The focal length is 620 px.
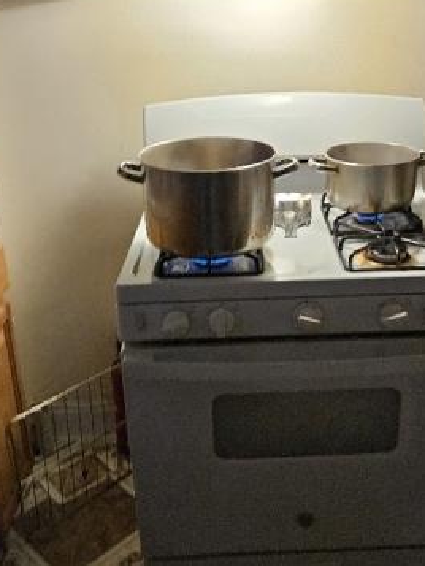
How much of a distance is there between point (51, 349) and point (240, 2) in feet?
3.77

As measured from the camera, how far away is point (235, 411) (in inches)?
48.0

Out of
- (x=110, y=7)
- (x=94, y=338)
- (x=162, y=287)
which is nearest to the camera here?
(x=162, y=287)

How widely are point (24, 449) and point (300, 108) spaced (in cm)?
122

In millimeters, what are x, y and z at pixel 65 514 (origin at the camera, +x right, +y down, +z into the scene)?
(-400, 633, 1800)

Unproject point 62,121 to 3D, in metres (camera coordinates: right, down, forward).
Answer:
(-0.40, -0.43, 1.65)

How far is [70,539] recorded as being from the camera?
1.72 m

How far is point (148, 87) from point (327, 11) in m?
0.51

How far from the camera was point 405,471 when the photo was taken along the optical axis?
123 centimetres

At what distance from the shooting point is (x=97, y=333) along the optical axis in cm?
192

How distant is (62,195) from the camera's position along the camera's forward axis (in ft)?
5.71

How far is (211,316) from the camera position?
3.68 ft

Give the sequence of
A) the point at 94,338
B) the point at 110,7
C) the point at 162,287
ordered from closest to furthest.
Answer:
the point at 162,287 < the point at 110,7 < the point at 94,338

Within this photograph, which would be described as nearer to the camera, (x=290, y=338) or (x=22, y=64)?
(x=290, y=338)

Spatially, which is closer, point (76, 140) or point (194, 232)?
point (194, 232)

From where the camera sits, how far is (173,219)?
3.73 feet

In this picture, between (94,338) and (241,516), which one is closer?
(241,516)

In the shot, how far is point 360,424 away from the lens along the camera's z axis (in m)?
1.23

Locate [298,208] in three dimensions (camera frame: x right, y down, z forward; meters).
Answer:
(0.19, -0.17, 1.37)

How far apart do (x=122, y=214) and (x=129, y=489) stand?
2.60 feet

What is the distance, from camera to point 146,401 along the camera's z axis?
46.4 inches

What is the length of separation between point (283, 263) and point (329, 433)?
35 centimetres

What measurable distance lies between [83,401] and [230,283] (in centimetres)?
107
